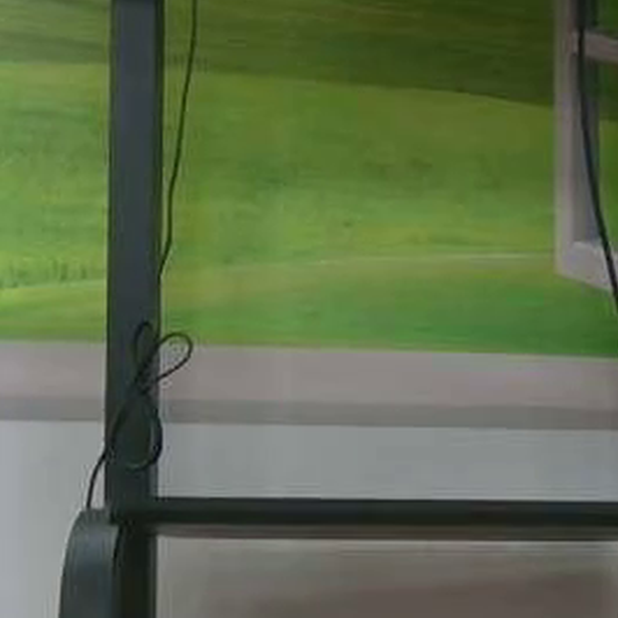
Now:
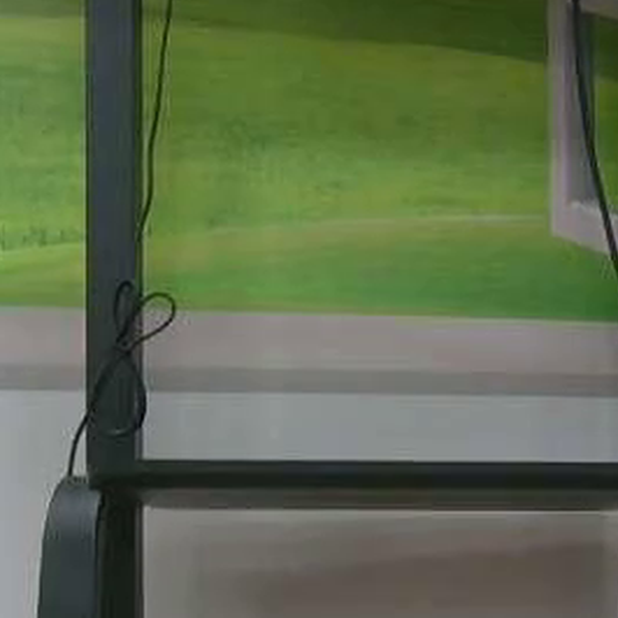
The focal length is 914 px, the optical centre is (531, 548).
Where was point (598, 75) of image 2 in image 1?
[602, 119]
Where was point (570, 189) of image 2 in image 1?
[574, 229]
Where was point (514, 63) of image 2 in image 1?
[521, 107]
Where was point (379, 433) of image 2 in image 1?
[387, 464]
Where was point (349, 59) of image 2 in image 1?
[362, 102]
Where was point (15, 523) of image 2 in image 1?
[33, 550]
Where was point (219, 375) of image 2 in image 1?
[233, 407]
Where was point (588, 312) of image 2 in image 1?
[591, 348]
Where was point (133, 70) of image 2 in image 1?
[154, 118]
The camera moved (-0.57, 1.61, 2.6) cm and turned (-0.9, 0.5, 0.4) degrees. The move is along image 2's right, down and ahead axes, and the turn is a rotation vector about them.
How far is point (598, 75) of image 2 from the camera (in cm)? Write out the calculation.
In image 1: (602, 119)
Lens distortion: small
With the camera's turn undone = (602, 119) rotated by (0.9, -0.5, -0.4) degrees = (591, 101)
Parallax in y = 101 - 75 = 26 px
Pixels from centre = 101 - 548 = -447 px
Depth = (focal length * move down - pixels from centre * move ahead) / parallax = (914 * 1.61 - (-447) * 2.6) / 26 = (1471.54 - (-1162.2)) / 26 = 2633.74 / 26 = 101.3 cm
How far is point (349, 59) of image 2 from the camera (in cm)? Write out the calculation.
In image 1: (362, 102)
Lens distortion: too large to triangulate
Depth by eye ≈ 97.3 cm
